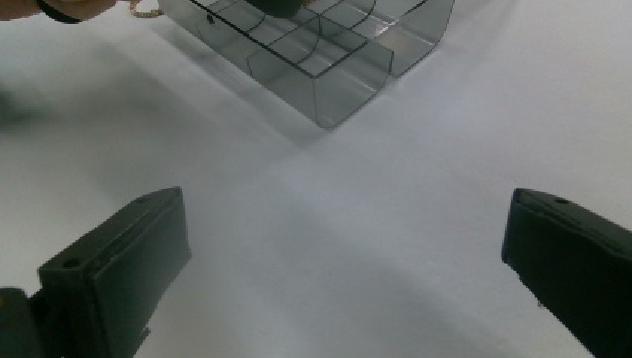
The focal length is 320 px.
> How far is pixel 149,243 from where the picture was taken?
7.3 centimeters
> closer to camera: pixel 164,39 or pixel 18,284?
pixel 18,284
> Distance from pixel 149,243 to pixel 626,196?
20.3 centimeters
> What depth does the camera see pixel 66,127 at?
21.0 centimeters
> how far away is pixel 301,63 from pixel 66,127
16.1 centimeters
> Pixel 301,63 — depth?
22.2 centimeters
